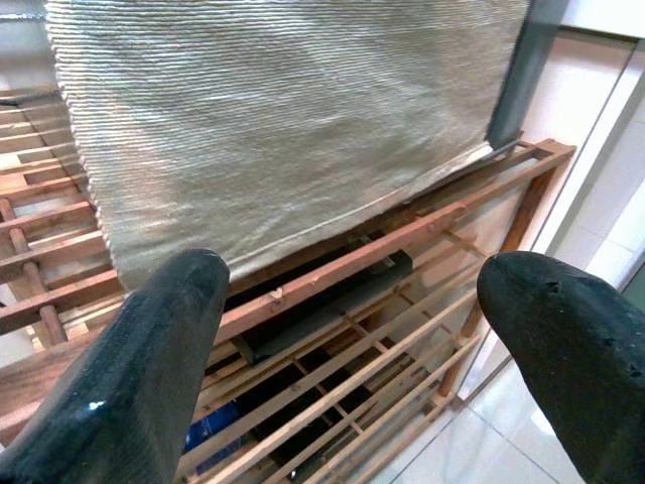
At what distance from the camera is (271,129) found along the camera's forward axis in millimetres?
199

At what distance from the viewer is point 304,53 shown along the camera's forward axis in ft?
0.62

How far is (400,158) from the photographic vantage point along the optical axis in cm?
28.4

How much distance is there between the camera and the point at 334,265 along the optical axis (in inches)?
11.25

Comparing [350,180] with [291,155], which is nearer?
[291,155]

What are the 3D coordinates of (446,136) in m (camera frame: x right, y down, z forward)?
(0.099, -0.079, 0.317)

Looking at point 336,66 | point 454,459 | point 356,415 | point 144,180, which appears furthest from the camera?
point 454,459

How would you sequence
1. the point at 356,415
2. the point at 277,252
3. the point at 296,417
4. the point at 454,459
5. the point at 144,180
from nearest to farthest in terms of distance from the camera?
the point at 144,180, the point at 277,252, the point at 296,417, the point at 356,415, the point at 454,459

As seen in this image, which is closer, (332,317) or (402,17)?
(402,17)

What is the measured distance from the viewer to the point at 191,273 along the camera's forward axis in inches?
3.32

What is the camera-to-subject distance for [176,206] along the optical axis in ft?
0.61

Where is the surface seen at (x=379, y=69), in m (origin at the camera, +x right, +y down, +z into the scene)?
(0.033, -0.094, 0.227)

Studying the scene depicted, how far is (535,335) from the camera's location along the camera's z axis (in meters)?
0.08

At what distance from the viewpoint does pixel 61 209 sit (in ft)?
1.01

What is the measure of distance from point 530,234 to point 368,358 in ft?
1.06

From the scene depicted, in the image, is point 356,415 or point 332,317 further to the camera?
point 356,415

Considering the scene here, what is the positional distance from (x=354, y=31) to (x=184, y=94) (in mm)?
93

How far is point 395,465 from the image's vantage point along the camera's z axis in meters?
0.82

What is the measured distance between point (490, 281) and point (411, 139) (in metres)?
0.20

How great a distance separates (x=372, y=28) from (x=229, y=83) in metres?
0.09

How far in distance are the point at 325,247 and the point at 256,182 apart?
9.5 centimetres

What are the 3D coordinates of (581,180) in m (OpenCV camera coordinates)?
(0.343, -0.075, 0.533)

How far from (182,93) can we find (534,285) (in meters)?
0.15
